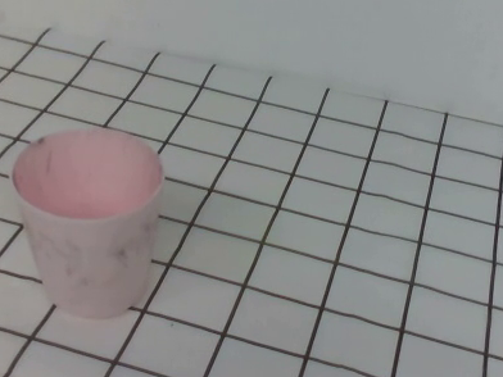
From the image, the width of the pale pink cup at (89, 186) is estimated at 66 millimetres.
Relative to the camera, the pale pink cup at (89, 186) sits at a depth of 427 millimetres.
